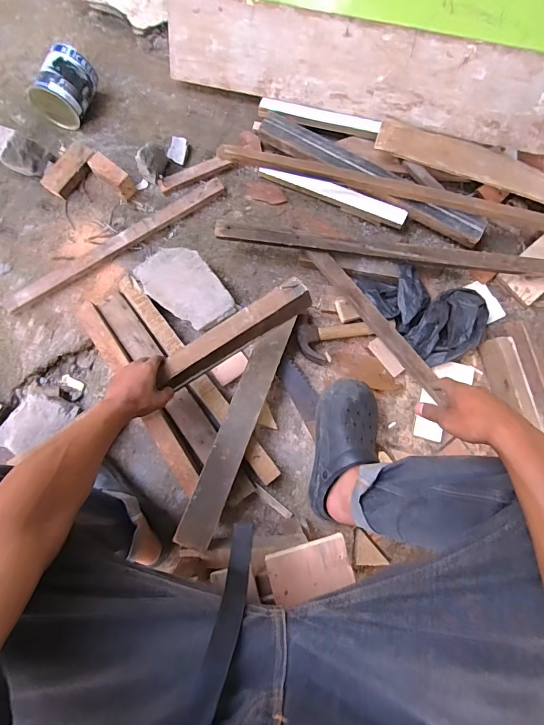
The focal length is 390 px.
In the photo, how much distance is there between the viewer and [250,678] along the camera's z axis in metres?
0.35

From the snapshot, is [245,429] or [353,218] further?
[353,218]

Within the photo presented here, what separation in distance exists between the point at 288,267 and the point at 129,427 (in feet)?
1.64

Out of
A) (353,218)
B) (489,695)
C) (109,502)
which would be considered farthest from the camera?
(353,218)

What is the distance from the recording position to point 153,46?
3.359ft

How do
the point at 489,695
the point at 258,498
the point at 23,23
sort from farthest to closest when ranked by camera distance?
the point at 23,23 > the point at 258,498 > the point at 489,695

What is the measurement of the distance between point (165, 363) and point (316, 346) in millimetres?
335

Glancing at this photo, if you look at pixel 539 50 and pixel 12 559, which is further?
pixel 539 50

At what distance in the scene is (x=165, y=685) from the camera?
0.35m

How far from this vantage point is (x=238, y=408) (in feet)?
2.40

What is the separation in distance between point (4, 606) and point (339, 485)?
0.54 meters

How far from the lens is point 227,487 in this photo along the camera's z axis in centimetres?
68.4

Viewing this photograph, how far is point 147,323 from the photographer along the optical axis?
0.81m

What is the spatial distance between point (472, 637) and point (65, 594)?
1.206ft

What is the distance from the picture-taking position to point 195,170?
92.5 centimetres

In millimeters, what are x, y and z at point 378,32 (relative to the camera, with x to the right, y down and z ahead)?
(227, -706, 828)

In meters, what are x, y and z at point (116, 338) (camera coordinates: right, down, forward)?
(-0.326, -0.050, 0.810)

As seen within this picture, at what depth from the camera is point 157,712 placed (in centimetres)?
34.2

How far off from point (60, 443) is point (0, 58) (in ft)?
3.82

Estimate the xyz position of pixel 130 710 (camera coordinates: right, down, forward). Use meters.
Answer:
(-0.124, 0.305, 0.339)

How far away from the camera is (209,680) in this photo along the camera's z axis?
33.5cm

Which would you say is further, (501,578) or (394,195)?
(394,195)

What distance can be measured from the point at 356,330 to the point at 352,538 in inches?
17.00
